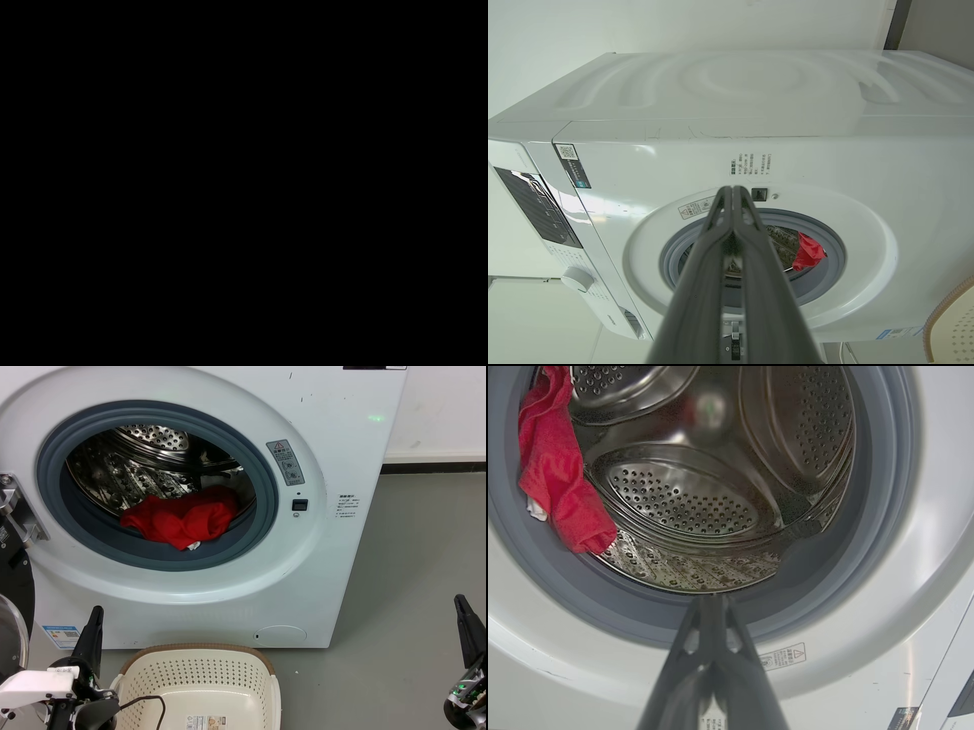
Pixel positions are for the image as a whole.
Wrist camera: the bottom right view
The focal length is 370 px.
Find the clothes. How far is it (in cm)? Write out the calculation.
Position in the image: (556, 469)
Edges: (532, 388), (581, 552)
Size in pixels = √((581 − 532)² + (552 − 388)²) = 171 px
Actual size ≈ 15.3 cm
Depth = focal length × actual size ÷ size in pixels = 370 × 15.3 ÷ 171 = 33.1 cm
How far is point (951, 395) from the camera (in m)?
0.25
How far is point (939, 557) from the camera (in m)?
0.31
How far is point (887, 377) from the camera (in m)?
0.25
